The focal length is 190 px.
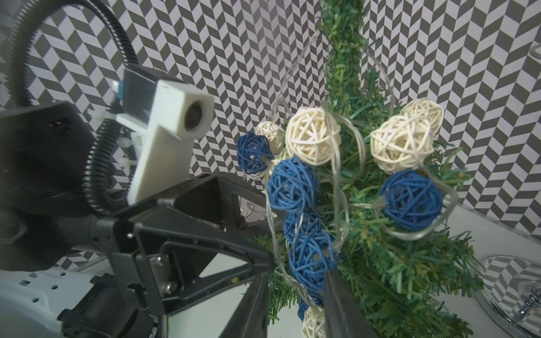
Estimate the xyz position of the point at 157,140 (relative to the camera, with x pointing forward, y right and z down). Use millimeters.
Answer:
(124, -78, -19)

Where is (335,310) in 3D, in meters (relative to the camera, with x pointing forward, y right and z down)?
(0.070, 0.022, 0.048)

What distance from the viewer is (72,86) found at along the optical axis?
1.422ft

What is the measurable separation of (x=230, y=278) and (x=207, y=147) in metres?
0.555

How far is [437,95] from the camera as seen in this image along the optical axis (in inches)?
18.26

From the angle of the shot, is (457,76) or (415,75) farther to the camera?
(415,75)

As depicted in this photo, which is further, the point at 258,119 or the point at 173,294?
the point at 258,119

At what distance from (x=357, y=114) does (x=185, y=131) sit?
4.37 inches

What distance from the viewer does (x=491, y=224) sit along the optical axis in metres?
0.443

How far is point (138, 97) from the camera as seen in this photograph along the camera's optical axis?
12.0 cm

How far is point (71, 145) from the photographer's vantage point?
14.6cm

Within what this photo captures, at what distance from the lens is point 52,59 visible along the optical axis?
1.332ft

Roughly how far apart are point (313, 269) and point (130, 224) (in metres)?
0.112

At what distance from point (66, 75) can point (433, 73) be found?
84.8cm

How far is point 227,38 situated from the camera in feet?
1.722

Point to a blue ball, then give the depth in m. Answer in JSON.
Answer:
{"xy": [310, 260], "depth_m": 0.097}

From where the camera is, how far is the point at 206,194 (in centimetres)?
16.0
